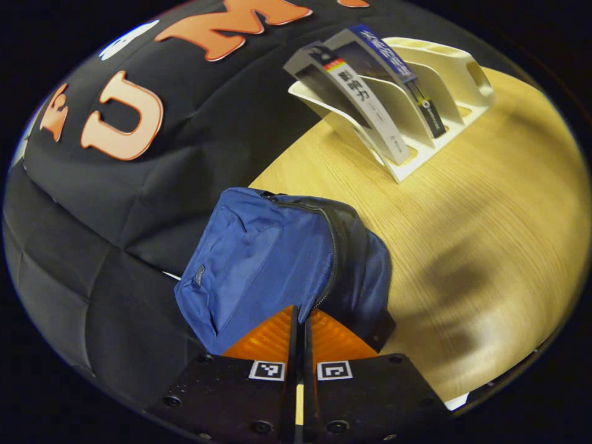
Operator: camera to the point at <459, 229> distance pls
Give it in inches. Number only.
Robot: 6.4
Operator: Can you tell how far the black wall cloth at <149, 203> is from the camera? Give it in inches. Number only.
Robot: 21.6
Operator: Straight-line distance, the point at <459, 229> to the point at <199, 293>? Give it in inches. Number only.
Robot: 15.5
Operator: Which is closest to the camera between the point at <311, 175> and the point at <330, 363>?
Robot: point at <330, 363>
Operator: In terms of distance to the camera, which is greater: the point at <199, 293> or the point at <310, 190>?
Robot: point at <310, 190>
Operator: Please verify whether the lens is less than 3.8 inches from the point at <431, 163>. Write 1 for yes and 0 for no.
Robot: 0
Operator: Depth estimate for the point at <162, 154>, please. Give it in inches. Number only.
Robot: 18.5
